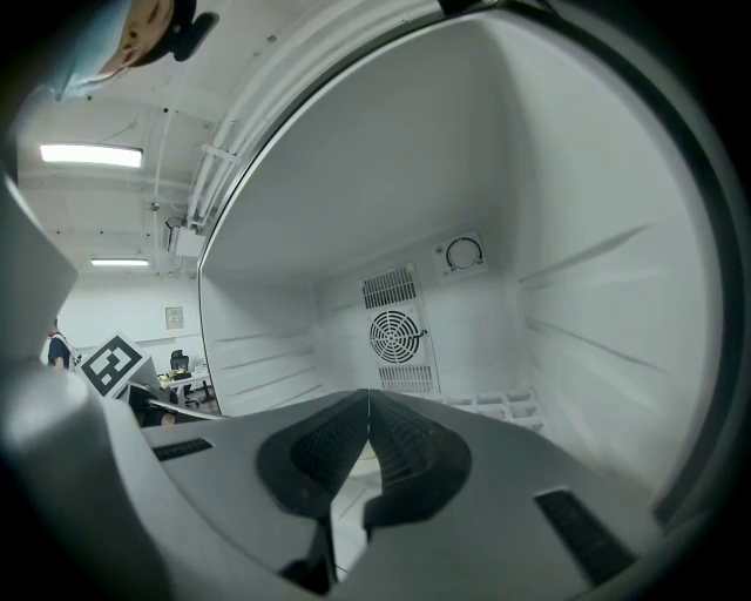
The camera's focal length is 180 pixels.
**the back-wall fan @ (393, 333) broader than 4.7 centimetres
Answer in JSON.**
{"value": true}

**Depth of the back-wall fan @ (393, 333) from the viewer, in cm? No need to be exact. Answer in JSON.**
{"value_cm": 26}

